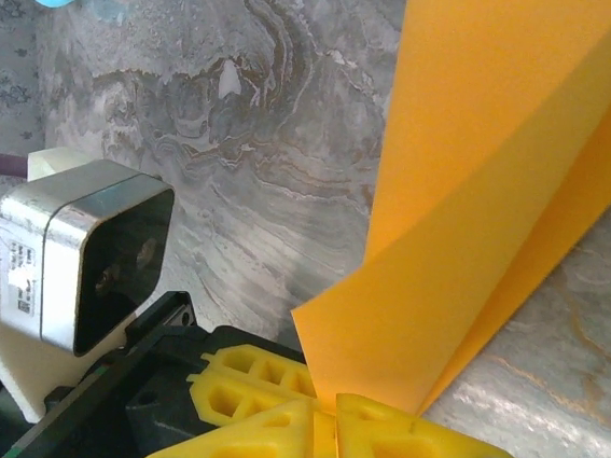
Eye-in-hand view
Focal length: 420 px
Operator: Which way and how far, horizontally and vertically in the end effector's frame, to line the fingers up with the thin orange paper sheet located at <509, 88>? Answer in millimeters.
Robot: Go 44 millimeters right and 66 millimeters up.
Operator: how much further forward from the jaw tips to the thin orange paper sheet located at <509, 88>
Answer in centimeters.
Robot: That'd be 3.7 centimeters.
